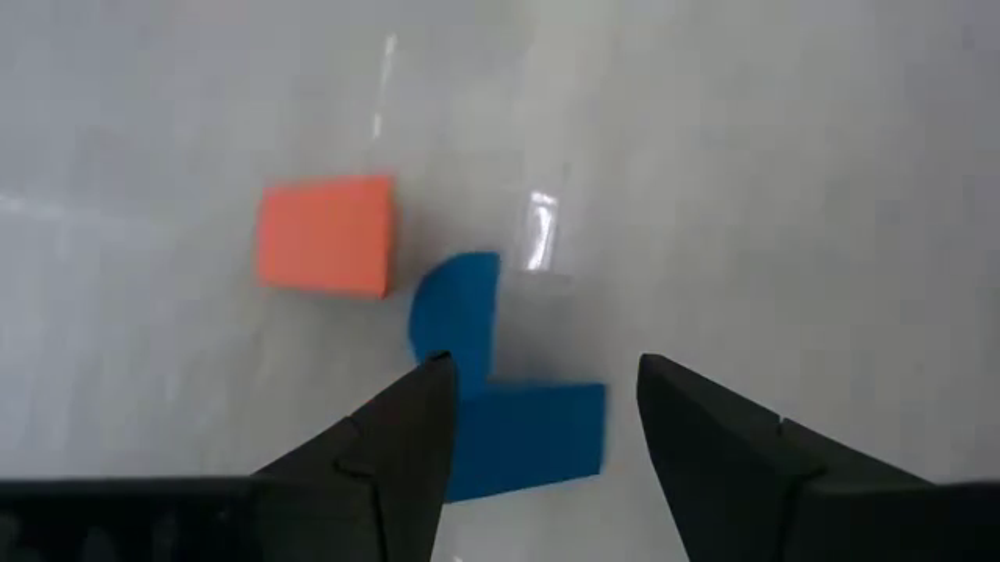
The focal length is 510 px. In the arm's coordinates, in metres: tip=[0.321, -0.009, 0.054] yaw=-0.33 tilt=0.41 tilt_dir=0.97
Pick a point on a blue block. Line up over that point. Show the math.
Blue block: pixel (524, 437)
Going straight down, the gripper lands at: (518, 353)
Error right in the image ≈ 0.001 m
Error up in the image ≈ -0.023 m
Image right, in the arm's axes = (cos(yaw), sin(yaw)) = (cos(-0.33), sin(-0.33)) = (0.946, -0.324)
Image up, in the arm's axes = (-sin(yaw), cos(yaw)) = (0.324, 0.946)
Move = error right · image right + error up · image up = 0.001 · (0.946, -0.324) + (-0.023) · (0.324, 0.946) = (-0.007, -0.022) m
Goal = tip + move = (0.321, -0.009) + (-0.007, -0.022) = (0.314, -0.031) m
Distance to move = √((-0.007)² + (-0.022)²) = 0.023 m
Lined up before the move (within 0.02 m)? 0.023 ≥ 0.02, so no
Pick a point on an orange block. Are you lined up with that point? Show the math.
Orange block: pixel (325, 234)
Going straight down, the gripper lands at: (518, 353)
Error right in the image ≈ -0.052 m
Error up in the image ≈ 0.033 m
Image right, in the arm's axes = (cos(yaw), sin(yaw)) = (cos(-0.33), sin(-0.33)) = (0.946, -0.324)
Image up, in the arm's axes = (-sin(yaw), cos(yaw)) = (0.324, 0.946)
Move = error right · image right + error up · image up = -0.052 · (0.946, -0.324) + 0.033 · (0.324, 0.946) = (-0.038, 0.048) m
Goal = tip + move = (0.321, -0.009) + (-0.038, 0.048) = (0.283, 0.039) m
Distance to move = √((-0.038)² + 0.048²) = 0.061 m
Lined up (within 0.02 m)? 0.061 ≥ 0.02, so no
